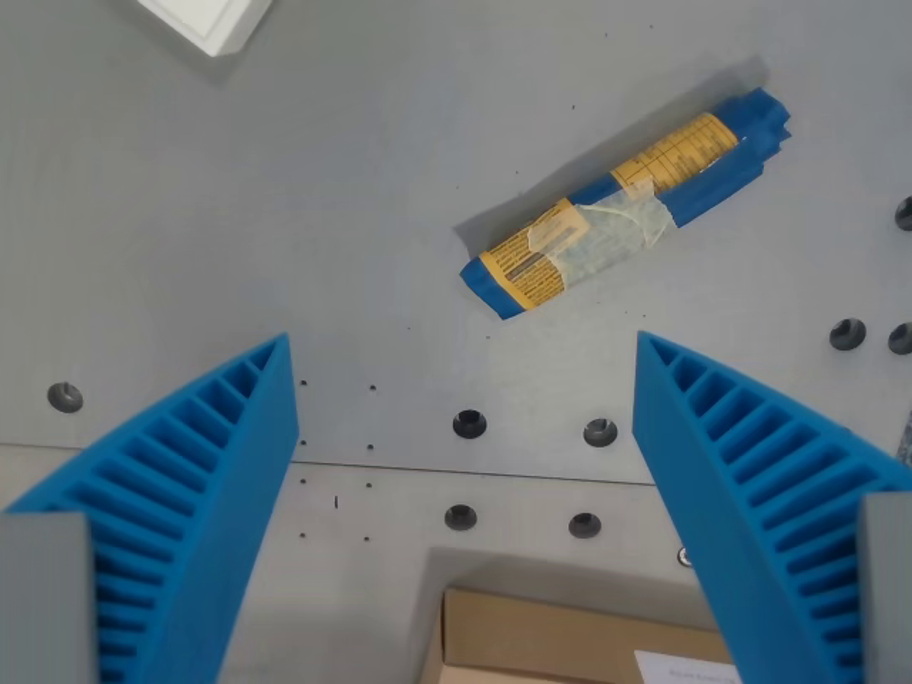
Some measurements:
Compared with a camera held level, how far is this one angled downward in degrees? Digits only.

65

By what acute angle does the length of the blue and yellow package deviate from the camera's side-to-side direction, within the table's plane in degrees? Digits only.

33

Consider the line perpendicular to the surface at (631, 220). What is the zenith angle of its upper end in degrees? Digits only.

8

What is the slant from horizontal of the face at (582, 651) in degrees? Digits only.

90

